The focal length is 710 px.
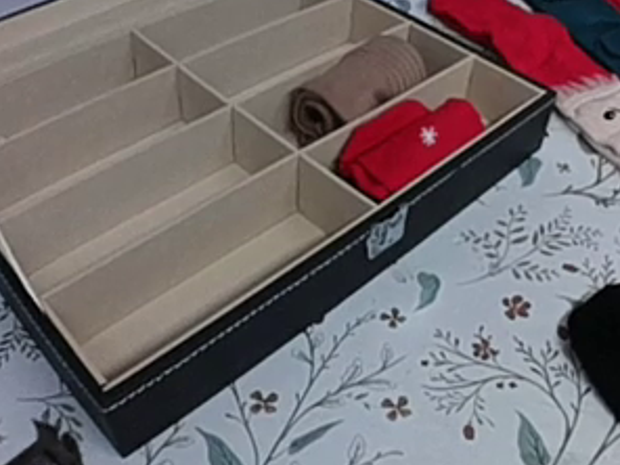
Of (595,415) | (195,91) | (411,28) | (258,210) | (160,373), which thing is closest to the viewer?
(160,373)

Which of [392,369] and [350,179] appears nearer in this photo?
[392,369]

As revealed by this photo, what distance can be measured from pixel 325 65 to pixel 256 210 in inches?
4.67

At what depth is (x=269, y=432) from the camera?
32.3 centimetres

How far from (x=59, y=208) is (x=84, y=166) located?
0.240 ft

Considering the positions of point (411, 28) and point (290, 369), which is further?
point (411, 28)

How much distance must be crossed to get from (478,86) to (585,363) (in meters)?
0.21

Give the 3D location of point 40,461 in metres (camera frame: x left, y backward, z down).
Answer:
(0.037, -0.092, 0.032)

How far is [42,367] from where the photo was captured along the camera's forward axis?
0.34 metres

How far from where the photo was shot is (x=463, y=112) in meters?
0.41

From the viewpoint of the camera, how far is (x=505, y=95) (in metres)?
0.46

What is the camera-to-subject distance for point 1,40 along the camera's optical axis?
43.5cm

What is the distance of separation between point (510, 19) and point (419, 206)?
0.28m

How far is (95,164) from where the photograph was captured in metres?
0.44

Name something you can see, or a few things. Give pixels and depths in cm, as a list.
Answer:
- red roll [411,143]: 39.7 cm
- brown roll [359,80]: 43.2 cm

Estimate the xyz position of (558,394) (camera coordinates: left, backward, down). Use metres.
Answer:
(-0.122, -0.338, 0.084)

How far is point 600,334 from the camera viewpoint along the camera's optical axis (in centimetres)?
34.9

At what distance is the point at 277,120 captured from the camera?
44.9cm
